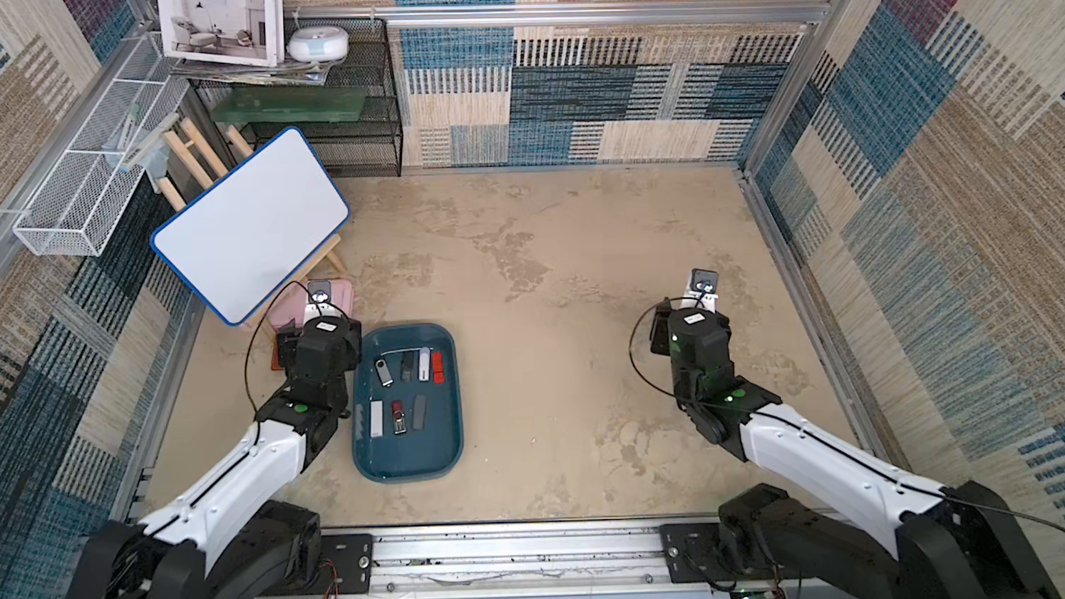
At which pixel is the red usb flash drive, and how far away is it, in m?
(440, 376), 0.910 m
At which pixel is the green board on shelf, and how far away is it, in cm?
(243, 103), 101.2 cm
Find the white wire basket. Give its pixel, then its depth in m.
(71, 215), 0.709 m
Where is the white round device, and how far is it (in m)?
(311, 43), 0.884 m
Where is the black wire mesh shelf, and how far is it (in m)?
(352, 125), 1.171 m
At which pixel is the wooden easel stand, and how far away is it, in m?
(197, 170), 0.825 m
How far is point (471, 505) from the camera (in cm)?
80.7
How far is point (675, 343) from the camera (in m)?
0.676
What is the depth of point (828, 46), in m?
0.999
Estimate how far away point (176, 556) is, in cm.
42.0
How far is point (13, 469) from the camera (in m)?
0.670
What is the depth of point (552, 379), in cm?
95.1
